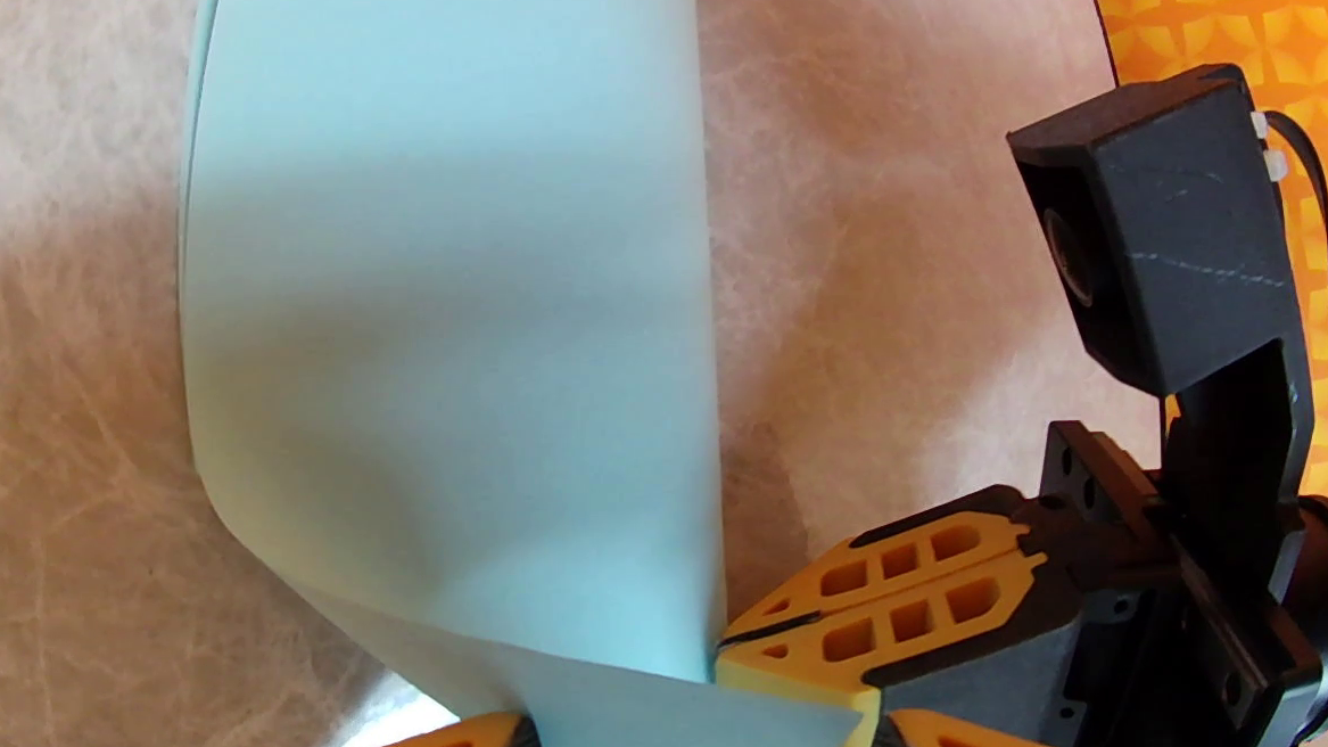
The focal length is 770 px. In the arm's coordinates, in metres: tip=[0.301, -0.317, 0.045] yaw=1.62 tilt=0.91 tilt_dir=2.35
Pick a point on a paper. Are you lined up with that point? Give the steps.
Paper: at (445, 294)
Going straight down, the gripper lands at: (495, 649)
Error right in the picture ≈ -0.008 m
Error up in the picture ≈ 0.056 m
Picture right, in the arm's axes = (cos(yaw), sin(yaw)) = (cos(1.62), sin(1.62)) = (-0.049, 0.999)
Picture up, in the arm's axes = (-sin(yaw), cos(yaw)) = (-0.999, -0.049)
Move = error right × picture right + error up × picture up = -0.008 × (-0.049, 0.999) + 0.056 × (-0.999, -0.049) = (-0.056, -0.011) m
Target = tip + move = (0.301, -0.317) + (-0.056, -0.011) = (0.245, -0.328) m
Length of the move = √((-0.056)² + (-0.011)²) = 0.057 m
Lined up (within 0.02 m)? 0.057 ≥ 0.02, so no
